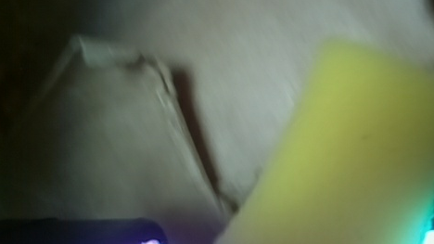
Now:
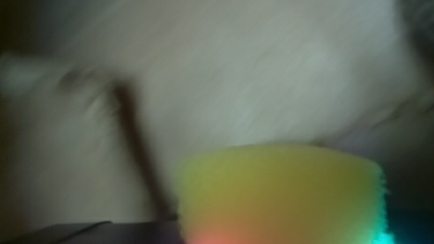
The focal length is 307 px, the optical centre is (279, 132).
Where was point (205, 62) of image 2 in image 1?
[254, 45]
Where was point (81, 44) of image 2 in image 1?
[138, 40]
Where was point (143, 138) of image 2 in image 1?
[200, 118]
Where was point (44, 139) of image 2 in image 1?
[106, 128]
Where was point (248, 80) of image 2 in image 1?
[294, 56]
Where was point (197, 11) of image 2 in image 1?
[245, 2]
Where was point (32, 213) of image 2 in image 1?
[92, 202]
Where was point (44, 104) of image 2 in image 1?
[107, 95]
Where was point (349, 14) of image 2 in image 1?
out of view
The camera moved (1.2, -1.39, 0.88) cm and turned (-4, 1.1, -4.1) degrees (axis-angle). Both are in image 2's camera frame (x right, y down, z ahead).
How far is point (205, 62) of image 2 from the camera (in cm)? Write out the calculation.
In image 1: (254, 45)
Lens distortion: small
With the camera's turn undone = (254, 45) rotated by (4, -1.1, 4.1) degrees = (255, 19)
Shift in x = 255 - 205 = 50 px
Pixels from centre = 255 - 279 = -24 px
Depth = (focal length * move right - pixels from centre * move ahead) / shift = (307 * 1.2 - (-24) * 0.88) / 50 = (368.4 - (-21.12)) / 50 = 389.52 / 50 = 7.8 cm
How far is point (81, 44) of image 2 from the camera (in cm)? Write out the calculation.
In image 1: (138, 40)
Lens distortion: too large to triangulate
Depth ~ 8.4 cm
